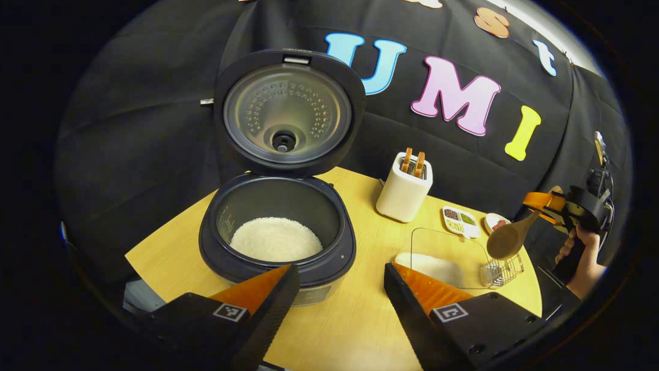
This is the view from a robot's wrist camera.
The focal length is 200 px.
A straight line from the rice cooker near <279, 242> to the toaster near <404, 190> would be 13.7 inches long.
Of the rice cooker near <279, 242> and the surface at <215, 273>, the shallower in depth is the surface at <215, 273>.
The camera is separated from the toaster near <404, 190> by 19.3 inches.
